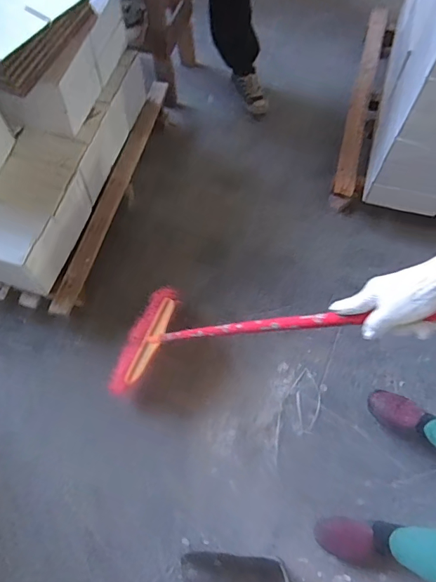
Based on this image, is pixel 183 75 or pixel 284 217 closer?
pixel 284 217

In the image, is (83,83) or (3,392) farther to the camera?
(83,83)

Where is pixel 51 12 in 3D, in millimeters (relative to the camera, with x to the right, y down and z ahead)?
(-418, -678, 1124)

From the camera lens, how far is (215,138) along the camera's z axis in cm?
178.7

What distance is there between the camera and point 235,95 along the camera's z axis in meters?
1.852

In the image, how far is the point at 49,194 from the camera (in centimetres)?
121.1

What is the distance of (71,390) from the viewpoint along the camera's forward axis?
1.154 meters

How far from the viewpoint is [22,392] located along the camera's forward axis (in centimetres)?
118.9

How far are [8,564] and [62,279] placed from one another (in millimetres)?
779

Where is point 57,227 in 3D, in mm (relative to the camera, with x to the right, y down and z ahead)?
(-461, -172, 1203)

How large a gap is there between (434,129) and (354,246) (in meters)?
0.404

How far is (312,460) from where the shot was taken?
112.6cm

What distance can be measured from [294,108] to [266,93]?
12.9 cm

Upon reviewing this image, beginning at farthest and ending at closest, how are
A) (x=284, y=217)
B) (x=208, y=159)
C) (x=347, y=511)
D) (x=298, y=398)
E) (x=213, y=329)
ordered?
(x=208, y=159)
(x=284, y=217)
(x=298, y=398)
(x=347, y=511)
(x=213, y=329)

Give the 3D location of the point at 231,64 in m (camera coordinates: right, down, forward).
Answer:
(0.045, -0.893, 1.853)

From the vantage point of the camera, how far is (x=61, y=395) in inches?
45.55

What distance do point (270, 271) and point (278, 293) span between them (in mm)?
80

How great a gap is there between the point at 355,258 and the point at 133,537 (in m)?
1.109

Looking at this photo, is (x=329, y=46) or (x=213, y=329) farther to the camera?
(x=329, y=46)

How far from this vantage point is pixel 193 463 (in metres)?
1.111

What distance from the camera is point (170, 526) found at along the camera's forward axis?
40.90 inches

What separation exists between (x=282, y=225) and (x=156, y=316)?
0.602 metres

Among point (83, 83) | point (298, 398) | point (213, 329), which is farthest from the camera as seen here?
point (83, 83)
